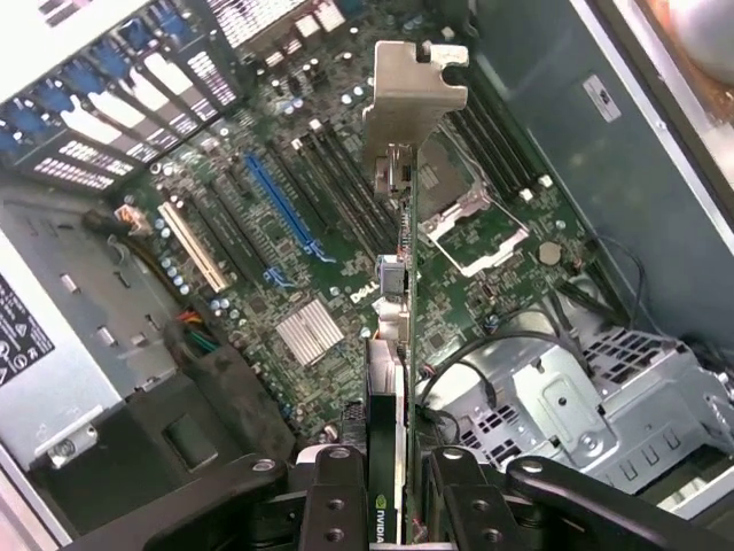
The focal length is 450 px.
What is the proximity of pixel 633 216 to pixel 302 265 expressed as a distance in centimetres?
25.8

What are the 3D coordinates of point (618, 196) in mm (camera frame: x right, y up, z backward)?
(183, 61, -325)

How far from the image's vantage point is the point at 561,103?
0.32m

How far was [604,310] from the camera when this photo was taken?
1.327ft

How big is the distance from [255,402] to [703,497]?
28.7 centimetres

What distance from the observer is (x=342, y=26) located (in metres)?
0.36

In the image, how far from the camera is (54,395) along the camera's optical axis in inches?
9.57

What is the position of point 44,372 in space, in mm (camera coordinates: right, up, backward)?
(-175, -50, -243)

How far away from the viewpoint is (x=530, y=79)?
0.34 meters

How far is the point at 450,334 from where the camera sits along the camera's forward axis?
39.4cm

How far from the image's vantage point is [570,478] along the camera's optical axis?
0.09 metres

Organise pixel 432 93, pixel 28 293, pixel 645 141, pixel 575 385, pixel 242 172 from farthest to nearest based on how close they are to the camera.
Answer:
pixel 242 172
pixel 575 385
pixel 645 141
pixel 28 293
pixel 432 93

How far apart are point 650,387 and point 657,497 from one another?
0.07 metres

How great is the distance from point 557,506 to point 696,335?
331 millimetres

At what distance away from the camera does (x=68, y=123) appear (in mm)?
276

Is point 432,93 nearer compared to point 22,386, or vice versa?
point 432,93

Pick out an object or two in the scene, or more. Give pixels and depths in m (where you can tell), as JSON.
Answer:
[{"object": "gpu", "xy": [404, 299]}, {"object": "motherboard", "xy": [343, 263], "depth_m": 0.388}, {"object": "drive cage", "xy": [574, 402], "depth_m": 0.315}]

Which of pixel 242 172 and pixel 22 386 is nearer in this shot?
pixel 22 386
